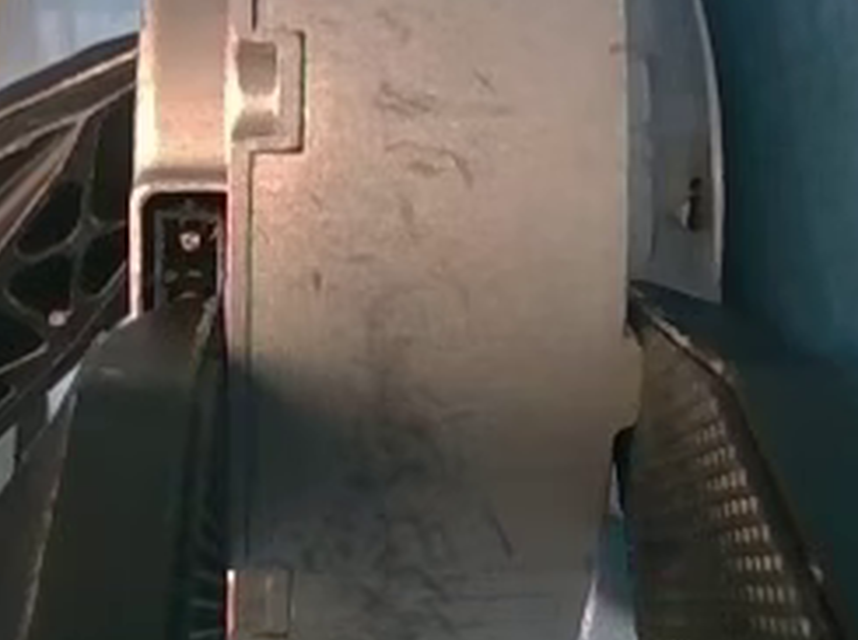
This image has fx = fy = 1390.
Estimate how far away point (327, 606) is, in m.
0.09
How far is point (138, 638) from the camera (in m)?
0.06
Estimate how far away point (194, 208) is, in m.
0.10
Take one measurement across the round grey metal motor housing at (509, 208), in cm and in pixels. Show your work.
Physical size ~ 4.2 cm
Edges: (134, 208), (719, 208)
Size in the image = 719 - 134 = 585 px
